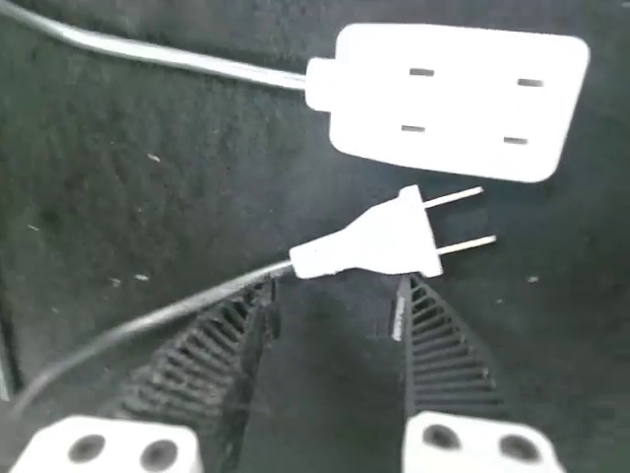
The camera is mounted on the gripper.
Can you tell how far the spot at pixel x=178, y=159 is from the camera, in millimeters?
131

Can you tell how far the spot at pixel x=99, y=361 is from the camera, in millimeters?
163

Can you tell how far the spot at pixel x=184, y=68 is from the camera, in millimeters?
122

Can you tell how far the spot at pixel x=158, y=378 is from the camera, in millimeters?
88

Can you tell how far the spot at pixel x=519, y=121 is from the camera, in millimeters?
94

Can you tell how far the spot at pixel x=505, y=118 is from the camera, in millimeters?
94

